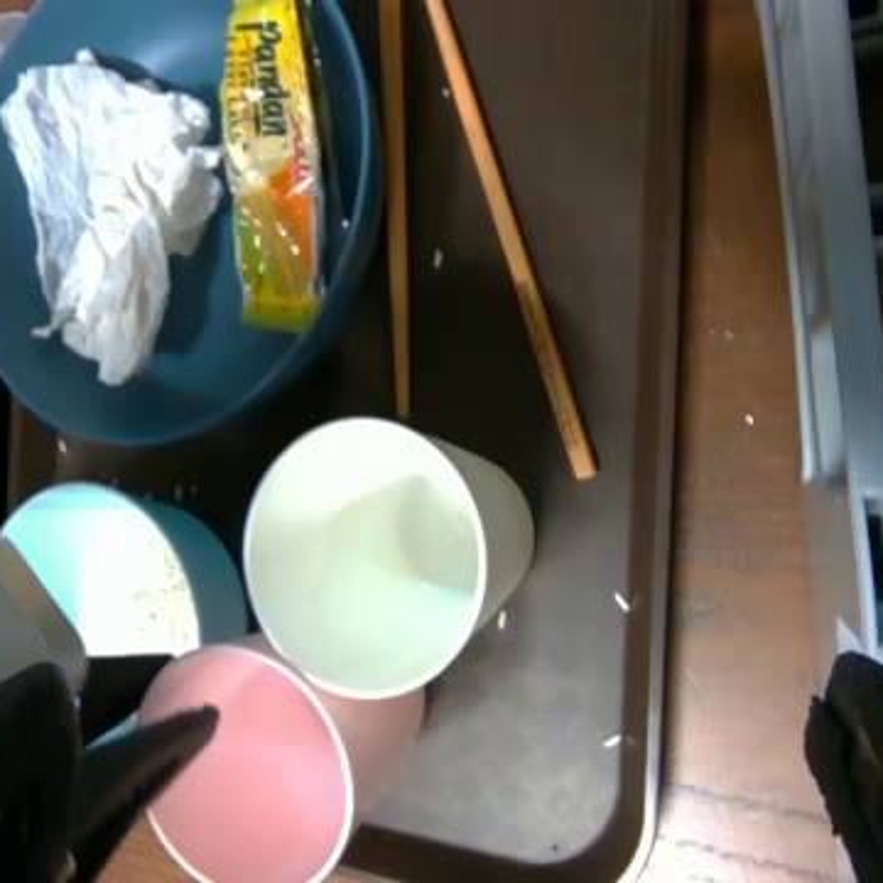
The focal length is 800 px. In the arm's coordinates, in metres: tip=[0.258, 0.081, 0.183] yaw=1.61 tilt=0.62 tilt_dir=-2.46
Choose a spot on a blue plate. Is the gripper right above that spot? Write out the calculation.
Blue plate: at (224, 364)
Going straight down, the gripper lands at: (654, 570)
Gap right in the image ≈ -0.171 m
Gap up in the image ≈ 0.078 m
Image right, in the arm's axes = (cos(yaw), sin(yaw)) = (cos(1.61), sin(1.61)) = (-0.039, 0.999)
Image up, in the arm's axes = (-sin(yaw), cos(yaw)) = (-0.999, -0.039)
Move = gap right × image right + gap up × image up = -0.171 × (-0.039, 0.999) + 0.078 × (-0.999, -0.039) = (-0.071, -0.174) m
New position = tip + move = (0.258, 0.081) + (-0.071, -0.174) = (0.187, -0.093) m
Length of the move = √((-0.071)² + (-0.174)²) = 0.188 m
Lined up (within 0.02 m)? 0.188 ≥ 0.02, so no
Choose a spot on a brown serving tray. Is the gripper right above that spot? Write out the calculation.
Brown serving tray: at (523, 793)
Going straight down, the gripper lands at: (654, 570)
Gap right in the image ≈ -0.047 m
Gap up in the image ≈ -0.082 m
Image right, in the arm's axes = (cos(yaw), sin(yaw)) = (cos(1.61), sin(1.61)) = (-0.039, 0.999)
Image up, in the arm's axes = (-sin(yaw), cos(yaw)) = (-0.999, -0.039)
Move = gap right × image right + gap up × image up = -0.047 × (-0.039, 0.999) + (-0.082) × (-0.999, -0.039) = (0.084, -0.044) m
New position = tip + move = (0.258, 0.081) + (0.084, -0.044) = (0.342, 0.037) m
Length of the move = √(0.084² + (-0.044)²) = 0.095 m
Lined up (within 0.02 m)? 0.095 ≥ 0.02, so no
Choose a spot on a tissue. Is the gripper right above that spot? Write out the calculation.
Tissue: at (104, 131)
Going straight down, the gripper lands at: (654, 570)
Gap right in the image ≈ -0.224 m
Gap up in the image ≈ 0.179 m
Image right, in the arm's axes = (cos(yaw), sin(yaw)) = (cos(1.61), sin(1.61)) = (-0.039, 0.999)
Image up, in the arm's axes = (-sin(yaw), cos(yaw)) = (-0.999, -0.039)
Move = gap right × image right + gap up × image up = -0.224 × (-0.039, 0.999) + 0.179 × (-0.999, -0.039) = (-0.170, -0.231) m
New position = tip + move = (0.258, 0.081) + (-0.170, -0.231) = (0.088, -0.150) m
Length of the move = √((-0.170)² + (-0.231)²) = 0.287 m
Lined up (within 0.02 m)? 0.287 ≥ 0.02, so no
